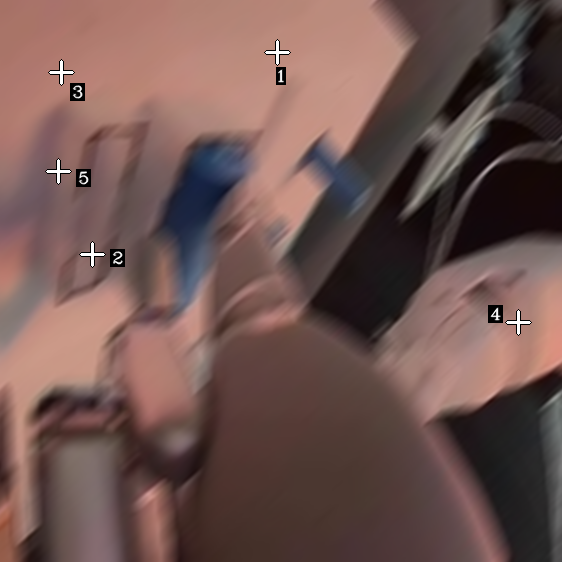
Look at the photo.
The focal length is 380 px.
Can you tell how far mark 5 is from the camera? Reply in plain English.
Roughly 10.3cm from the viewpoint.

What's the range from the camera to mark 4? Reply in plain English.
The depth is 34.2cm.

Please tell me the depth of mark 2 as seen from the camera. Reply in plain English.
Approximately 12.4cm.

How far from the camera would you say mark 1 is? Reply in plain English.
16.4cm.

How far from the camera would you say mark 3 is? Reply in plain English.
I'd say 8.7cm.

